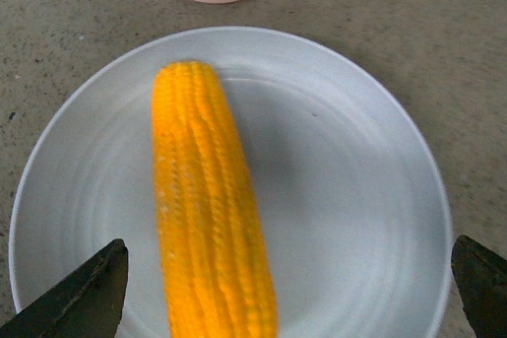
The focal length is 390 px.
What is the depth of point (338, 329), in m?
0.205
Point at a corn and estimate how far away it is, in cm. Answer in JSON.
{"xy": [213, 254], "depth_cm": 17.3}
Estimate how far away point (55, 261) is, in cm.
20.1
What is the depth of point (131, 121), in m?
0.229
